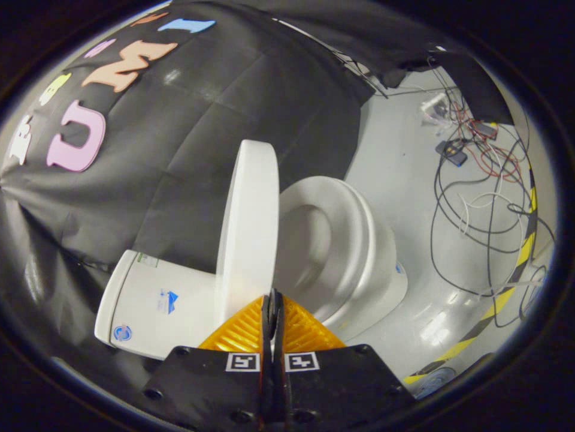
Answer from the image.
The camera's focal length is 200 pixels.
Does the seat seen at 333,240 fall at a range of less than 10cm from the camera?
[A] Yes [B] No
B
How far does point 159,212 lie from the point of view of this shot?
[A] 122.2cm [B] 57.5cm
B
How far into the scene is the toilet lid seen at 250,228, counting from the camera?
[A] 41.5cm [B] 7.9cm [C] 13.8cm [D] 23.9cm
C
